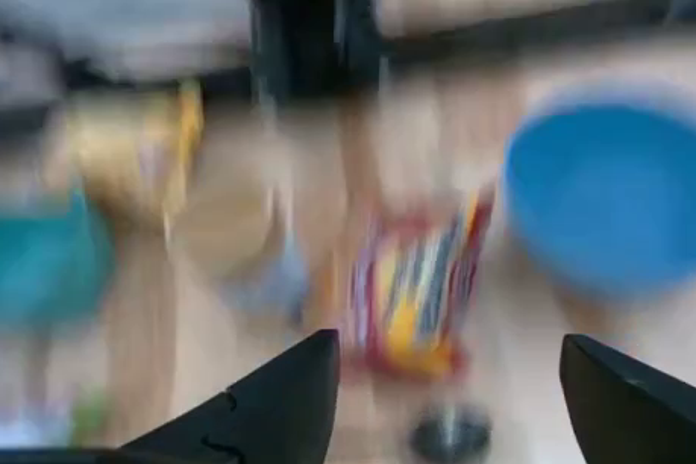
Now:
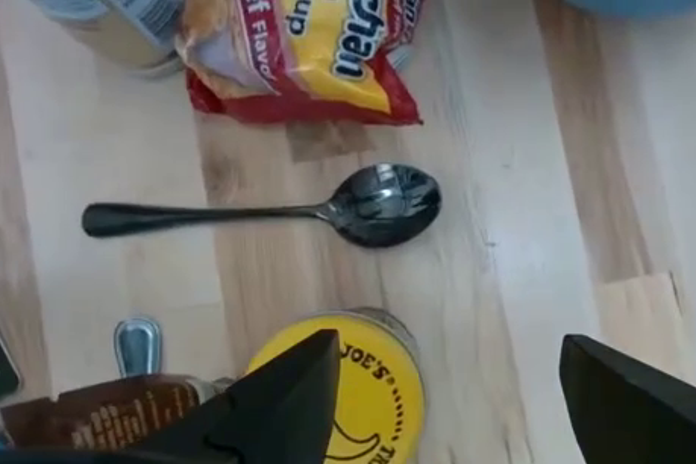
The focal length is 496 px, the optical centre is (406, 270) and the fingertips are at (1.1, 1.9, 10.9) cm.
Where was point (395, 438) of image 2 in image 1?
out of view
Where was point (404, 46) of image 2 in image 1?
[458, 317]
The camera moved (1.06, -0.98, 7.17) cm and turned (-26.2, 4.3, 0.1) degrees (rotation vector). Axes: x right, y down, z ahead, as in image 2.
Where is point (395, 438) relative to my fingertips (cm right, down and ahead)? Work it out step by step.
Match in image 1: out of view, so can't triangulate
Estimated depth ≈ 12.7 cm
Right of the camera = (x - centre x) × depth / focal length = (395 - 406) × 12.7 / 496 = -0.3 cm
Down from the camera = (y - centre y) × depth / focal length = (438 - 270) × 12.7 / 496 = 4.3 cm
Offset = (right, down, depth) - fingertips = (-0.3, 4.3, 12.7) - (1.1, 1.9, 10.9) = (-1.4, 2.4, 1.8) cm
Between the fingers? no
